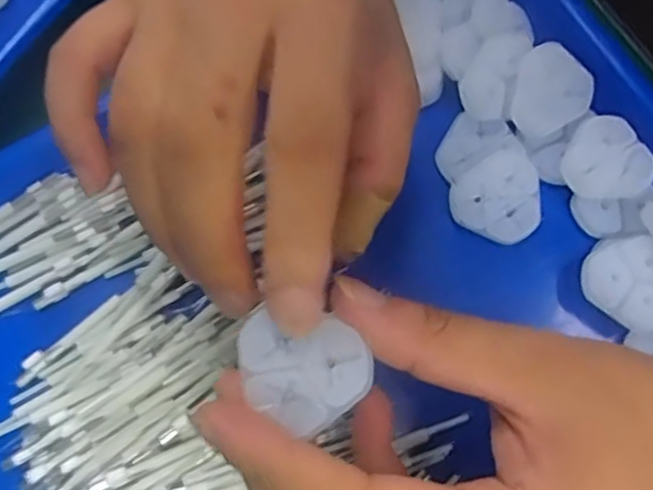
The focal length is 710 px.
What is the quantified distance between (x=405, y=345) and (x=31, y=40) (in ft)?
0.74

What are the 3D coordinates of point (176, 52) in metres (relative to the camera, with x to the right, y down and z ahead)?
(-0.041, -0.053, 0.194)

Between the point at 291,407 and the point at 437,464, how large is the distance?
0.11 m

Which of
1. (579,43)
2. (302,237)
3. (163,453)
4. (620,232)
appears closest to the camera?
(302,237)

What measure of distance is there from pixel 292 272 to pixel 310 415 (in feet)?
0.13

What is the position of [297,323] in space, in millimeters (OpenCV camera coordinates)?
(-8, 20, 184)

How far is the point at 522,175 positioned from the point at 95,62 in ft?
0.58

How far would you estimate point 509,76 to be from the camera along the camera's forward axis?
300mm

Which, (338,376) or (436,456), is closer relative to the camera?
(338,376)

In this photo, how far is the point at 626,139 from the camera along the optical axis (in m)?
0.30

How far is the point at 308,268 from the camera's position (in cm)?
18.3

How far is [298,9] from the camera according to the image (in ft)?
0.65

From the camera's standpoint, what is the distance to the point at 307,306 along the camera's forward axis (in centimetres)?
18.4

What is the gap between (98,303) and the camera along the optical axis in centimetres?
29.9

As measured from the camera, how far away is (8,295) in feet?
0.98

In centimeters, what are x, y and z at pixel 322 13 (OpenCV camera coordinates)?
(-0.1, -6.5, 19.8)

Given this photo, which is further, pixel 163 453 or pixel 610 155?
pixel 610 155

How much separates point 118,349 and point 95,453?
0.04 meters

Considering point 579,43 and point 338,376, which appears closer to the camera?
point 338,376

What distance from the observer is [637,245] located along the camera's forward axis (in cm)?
28.7

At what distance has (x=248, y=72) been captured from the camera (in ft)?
0.63

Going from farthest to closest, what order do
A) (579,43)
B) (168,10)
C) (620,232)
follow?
(579,43) > (620,232) > (168,10)
